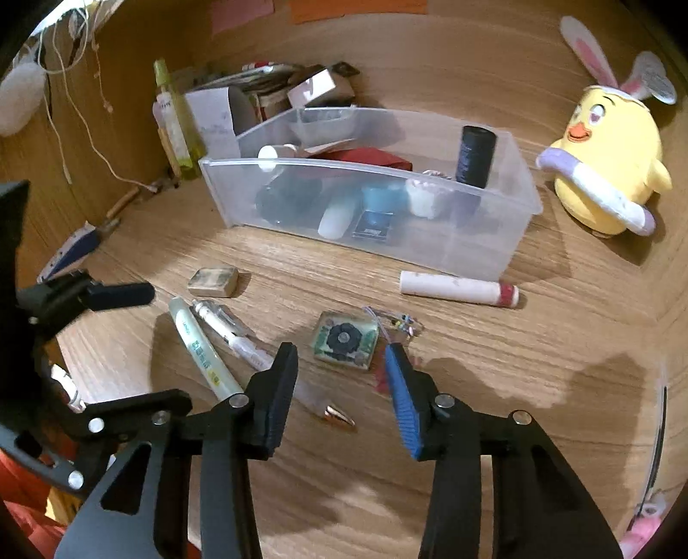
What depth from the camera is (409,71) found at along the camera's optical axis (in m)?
0.271

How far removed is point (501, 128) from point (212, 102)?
399 millimetres

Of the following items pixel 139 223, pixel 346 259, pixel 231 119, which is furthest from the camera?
pixel 139 223

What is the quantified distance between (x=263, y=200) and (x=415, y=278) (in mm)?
134

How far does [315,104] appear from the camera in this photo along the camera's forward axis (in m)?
0.305

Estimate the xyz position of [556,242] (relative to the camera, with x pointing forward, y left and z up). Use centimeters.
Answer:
(19.2, -21.3, 4.2)

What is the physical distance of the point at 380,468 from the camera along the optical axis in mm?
107

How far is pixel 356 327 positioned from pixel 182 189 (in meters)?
0.362

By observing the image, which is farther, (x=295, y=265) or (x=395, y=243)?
(x=295, y=265)

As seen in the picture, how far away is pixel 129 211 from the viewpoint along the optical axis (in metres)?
0.337

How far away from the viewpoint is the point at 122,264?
0.241 metres

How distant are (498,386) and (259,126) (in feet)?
1.007

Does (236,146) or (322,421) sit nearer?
(322,421)

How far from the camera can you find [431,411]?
0.074 metres

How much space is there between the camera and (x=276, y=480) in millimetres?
106

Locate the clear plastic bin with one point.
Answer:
[473,254]

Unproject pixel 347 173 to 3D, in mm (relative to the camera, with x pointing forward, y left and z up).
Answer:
(151, -5, 68)

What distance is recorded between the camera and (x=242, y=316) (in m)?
0.176
